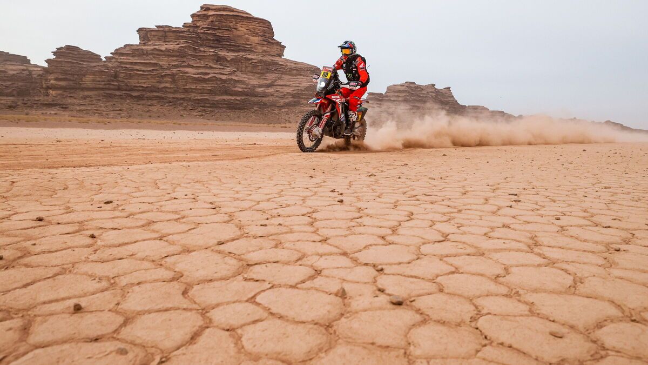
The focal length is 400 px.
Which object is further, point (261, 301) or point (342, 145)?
point (342, 145)

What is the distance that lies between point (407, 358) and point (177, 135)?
14.8 m

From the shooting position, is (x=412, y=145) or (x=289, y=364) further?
(x=412, y=145)

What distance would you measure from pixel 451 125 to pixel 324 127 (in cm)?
500

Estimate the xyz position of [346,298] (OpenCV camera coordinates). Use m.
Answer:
(0.09, 0.47, 1.60)

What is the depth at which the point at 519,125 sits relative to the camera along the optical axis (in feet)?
45.0

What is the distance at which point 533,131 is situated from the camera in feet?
44.7

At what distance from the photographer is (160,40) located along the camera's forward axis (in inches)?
2012

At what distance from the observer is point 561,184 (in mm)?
4598

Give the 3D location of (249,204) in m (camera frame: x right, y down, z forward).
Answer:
(-0.62, 0.18, 3.30)

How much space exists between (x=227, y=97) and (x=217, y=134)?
29879 mm

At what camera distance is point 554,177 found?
5156 millimetres

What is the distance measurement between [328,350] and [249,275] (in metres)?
0.69

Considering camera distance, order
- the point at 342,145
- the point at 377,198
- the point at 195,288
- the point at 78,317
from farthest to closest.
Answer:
the point at 342,145, the point at 377,198, the point at 195,288, the point at 78,317

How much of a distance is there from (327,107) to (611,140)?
15103 mm

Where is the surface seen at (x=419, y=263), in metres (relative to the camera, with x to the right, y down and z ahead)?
(0.48, 0.41, 2.00)

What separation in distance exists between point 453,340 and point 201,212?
2.15 m

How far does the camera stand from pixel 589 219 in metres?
2.95

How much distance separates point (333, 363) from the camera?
1176 mm

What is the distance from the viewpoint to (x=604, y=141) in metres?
16.2

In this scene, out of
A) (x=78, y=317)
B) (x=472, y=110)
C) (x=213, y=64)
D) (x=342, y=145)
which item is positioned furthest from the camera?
(x=472, y=110)

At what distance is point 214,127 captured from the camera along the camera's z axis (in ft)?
88.1

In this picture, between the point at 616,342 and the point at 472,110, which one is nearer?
the point at 616,342
